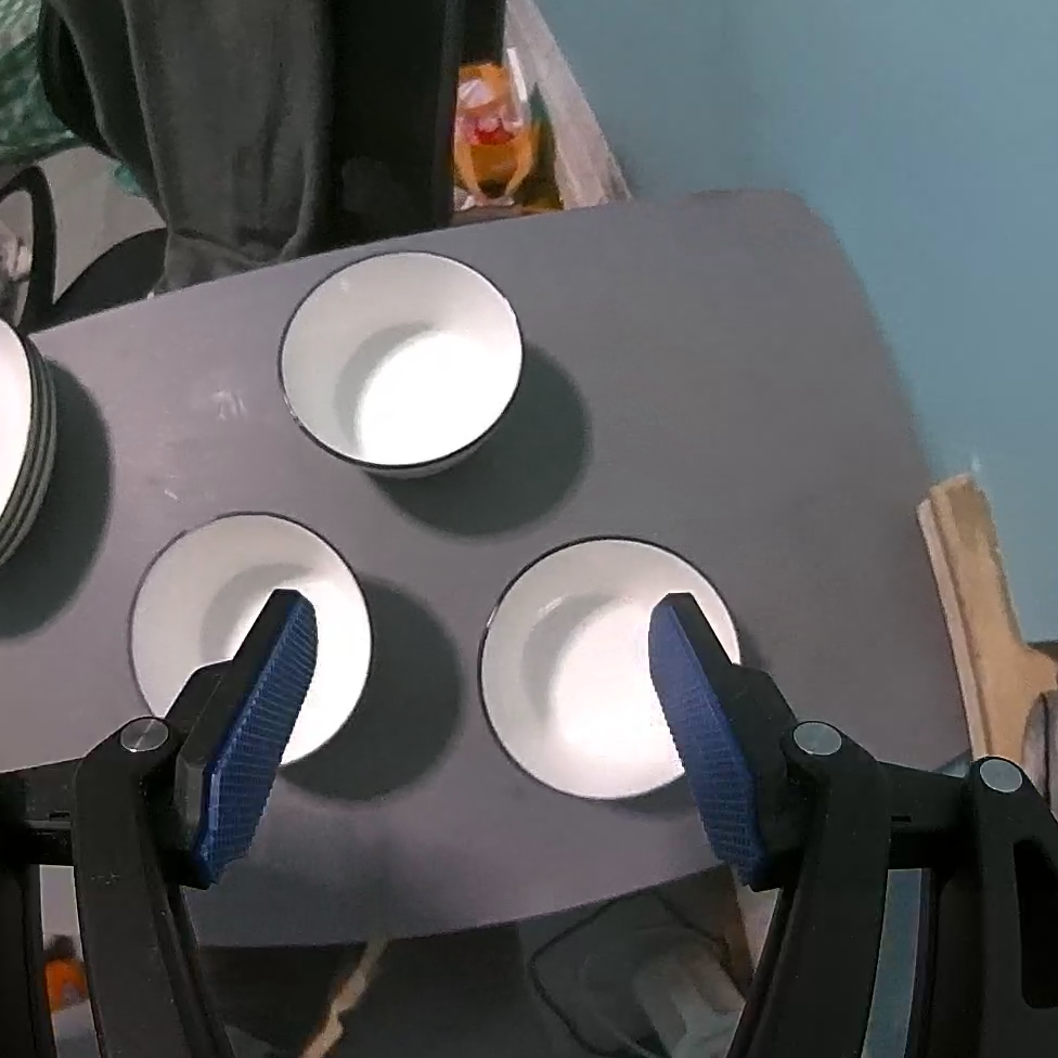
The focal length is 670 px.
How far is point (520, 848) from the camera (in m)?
0.27
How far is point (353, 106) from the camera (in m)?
0.41
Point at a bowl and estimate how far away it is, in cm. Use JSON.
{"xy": [400, 361], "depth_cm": 32.7}
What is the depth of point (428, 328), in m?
0.33
